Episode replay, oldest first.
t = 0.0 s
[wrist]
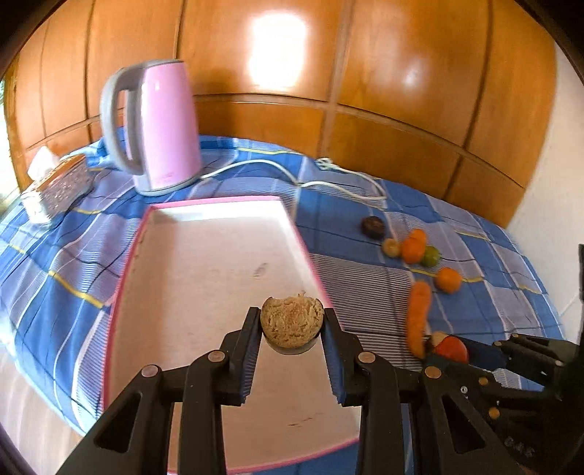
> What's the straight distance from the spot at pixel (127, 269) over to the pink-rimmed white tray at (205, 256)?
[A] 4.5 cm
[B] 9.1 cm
B
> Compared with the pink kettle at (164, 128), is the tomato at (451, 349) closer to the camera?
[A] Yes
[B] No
A
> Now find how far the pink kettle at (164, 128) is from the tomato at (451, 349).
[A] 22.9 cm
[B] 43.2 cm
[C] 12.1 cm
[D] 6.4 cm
B
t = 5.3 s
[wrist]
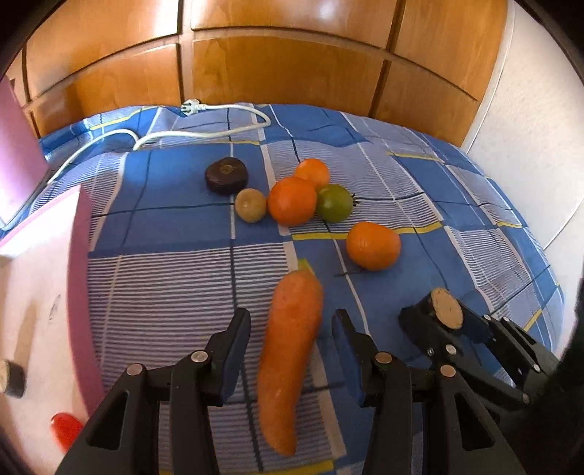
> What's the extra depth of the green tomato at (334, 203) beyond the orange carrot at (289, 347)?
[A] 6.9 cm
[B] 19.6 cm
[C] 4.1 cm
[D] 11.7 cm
A
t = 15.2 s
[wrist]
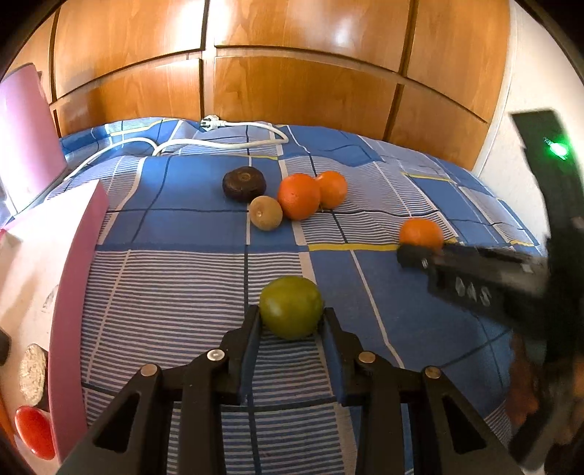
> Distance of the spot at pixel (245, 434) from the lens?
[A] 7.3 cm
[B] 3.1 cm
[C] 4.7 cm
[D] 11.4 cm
A
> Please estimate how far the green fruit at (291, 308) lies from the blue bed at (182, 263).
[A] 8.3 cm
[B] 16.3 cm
A
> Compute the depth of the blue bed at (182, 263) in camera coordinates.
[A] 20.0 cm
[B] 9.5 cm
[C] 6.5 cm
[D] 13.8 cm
D
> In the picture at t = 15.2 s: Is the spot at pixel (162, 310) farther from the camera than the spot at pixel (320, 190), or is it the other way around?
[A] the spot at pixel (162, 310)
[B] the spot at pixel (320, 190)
B
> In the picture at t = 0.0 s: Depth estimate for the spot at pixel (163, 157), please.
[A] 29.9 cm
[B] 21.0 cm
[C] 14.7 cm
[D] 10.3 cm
A
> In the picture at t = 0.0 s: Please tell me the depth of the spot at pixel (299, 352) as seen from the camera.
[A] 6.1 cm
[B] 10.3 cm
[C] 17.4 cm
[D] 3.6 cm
B
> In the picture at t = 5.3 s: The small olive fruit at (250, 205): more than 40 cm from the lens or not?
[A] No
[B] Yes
A
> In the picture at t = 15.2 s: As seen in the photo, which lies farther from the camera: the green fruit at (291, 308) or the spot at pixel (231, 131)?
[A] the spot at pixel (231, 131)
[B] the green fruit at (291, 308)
A
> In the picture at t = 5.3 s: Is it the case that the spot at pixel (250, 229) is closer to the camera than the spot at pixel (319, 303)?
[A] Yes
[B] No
B
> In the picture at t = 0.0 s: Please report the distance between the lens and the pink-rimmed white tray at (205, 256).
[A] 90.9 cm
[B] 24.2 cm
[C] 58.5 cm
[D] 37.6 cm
B
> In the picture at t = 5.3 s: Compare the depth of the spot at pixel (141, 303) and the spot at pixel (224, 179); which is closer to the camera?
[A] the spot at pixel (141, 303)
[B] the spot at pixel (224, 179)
A
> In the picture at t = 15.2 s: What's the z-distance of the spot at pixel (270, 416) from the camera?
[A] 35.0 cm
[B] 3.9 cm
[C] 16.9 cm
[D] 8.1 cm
D
